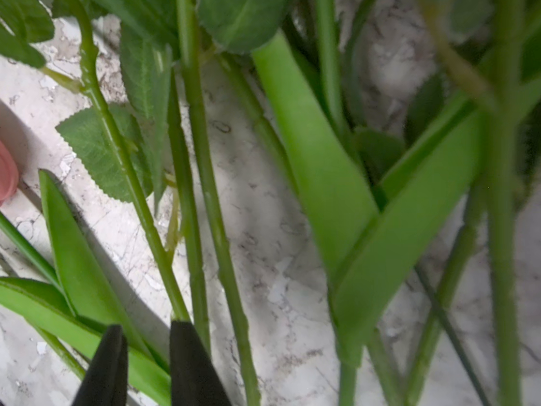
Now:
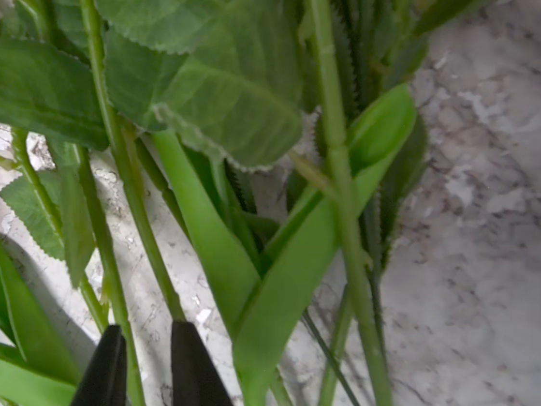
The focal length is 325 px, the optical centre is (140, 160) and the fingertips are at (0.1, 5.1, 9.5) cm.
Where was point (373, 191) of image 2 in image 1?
[535, 105]
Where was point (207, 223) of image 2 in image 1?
[321, 145]
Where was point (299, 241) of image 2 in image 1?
[432, 165]
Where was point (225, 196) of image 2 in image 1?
[339, 117]
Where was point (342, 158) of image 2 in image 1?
[513, 56]
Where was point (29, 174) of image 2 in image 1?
[97, 100]
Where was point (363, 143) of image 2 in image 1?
[539, 41]
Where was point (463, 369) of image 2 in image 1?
out of view
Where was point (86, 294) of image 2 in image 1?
[152, 239]
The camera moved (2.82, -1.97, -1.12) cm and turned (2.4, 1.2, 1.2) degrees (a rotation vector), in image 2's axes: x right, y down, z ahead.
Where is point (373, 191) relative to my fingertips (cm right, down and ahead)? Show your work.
Match in image 1: (535, 105)
Lens distortion: small
Without the rotation = (535, 105) rotated by (-2.4, -1.2, -1.2) degrees = (515, 112)
Disparity in x = 515 - 373 = 142 px
Pixels from centre = 515 - 140 = 375 px
Depth = (focal length * move right - pixels from centre * move ahead) / disparity = (325 * 2.82 - 375 * (-1.12)) / 142 = (916.5 - (-420)) / 142 = 1336.5 / 142 = 9.4 cm
Right of the camera = (x - centre x) * depth / focal length = (373 - 140) * 9.4 / 325 = 6.7 cm
Down from the camera = (y - centre y) * depth / focal length = (191 - 160) * 9.4 / 325 = 0.9 cm
From the fingertips = (right, down, depth) - fingertips = (6.7, 0.9, 9.4) - (0.1, 5.1, 9.5) = (6.6, -4.2, -0.1) cm
Is that point where the fingertips would close? no
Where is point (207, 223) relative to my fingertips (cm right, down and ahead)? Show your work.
Match in image 1: (321, 145)
Lens distortion: small
Without the rotation = (321, 145) rotated by (-2.4, -1.2, -1.2) degrees = (312, 155)
Disparity in x = 312 - 207 = 105 px
Pixels from centre = 312 - 140 = 172 px
Depth = (focal length * move right - pixels from centre * move ahead) / disparity = (325 * 2.82 - 172 * (-1.12)) / 105 = (916.5 - (-192.64)) / 105 = 1109.14 / 105 = 10.6 cm
Right of the camera ~ 2.2 cm
Down from the camera ~ 1.9 cm
From the fingertips = (right, down, depth) - fingertips = (2.2, 1.9, 10.6) - (0.1, 5.1, 9.5) = (2.1, -3.2, 1.1) cm
Is that point where the fingertips would close? no
